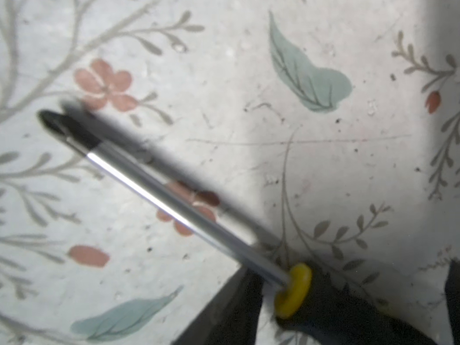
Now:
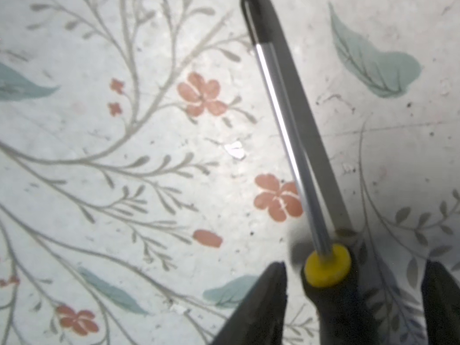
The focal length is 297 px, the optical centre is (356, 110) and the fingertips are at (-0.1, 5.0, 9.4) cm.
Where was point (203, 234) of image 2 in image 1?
[83, 251]
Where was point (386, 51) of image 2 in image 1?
[321, 67]
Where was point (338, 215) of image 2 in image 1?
[256, 229]
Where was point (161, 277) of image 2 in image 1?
[11, 307]
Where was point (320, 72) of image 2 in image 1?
[252, 78]
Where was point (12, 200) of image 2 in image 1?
out of view
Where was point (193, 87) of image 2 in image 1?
[96, 76]
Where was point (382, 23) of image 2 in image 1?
[320, 39]
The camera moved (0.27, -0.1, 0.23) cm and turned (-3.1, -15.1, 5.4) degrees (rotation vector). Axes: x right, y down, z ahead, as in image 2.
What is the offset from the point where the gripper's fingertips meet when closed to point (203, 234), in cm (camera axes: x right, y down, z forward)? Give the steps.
Same point in image 1: (83, 251)
Lens distortion: small, but non-square pixels can throw off triangulation
Estimated depth ≈ 9.8 cm
Right of the camera ≈ -5.1 cm
Down from the camera ≈ 3.9 cm
Offset = (right, down, depth) - fingertips = (-5.1, 3.9, 9.8) - (-0.1, 5.0, 9.4) = (-5.0, -1.1, 0.4) cm
Between the fingers? maybe
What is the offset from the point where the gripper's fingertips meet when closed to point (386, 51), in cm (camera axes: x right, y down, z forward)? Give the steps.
Same point in image 1: (321, 67)
Lens distortion: small
With the camera's turn undone = (321, 67) rotated by (3.1, 15.1, -5.4) degrees = (395, 50)
Disparity in x = 395 - 386 = 9 px, too small to triangulate
Estimated depth ≈ 7.7 cm
Right of the camera = (x - centre x) * depth / focal length = (386 - 356) * 7.7 / 297 = 0.8 cm
Down from the camera = (y - centre y) * depth / focal length = (51 - 110) * 7.7 / 297 = -1.5 cm
Offset = (right, down, depth) - fingertips = (0.8, -1.5, 7.7) - (-0.1, 5.0, 9.4) = (0.9, -6.5, -1.7) cm
Between the fingers? no
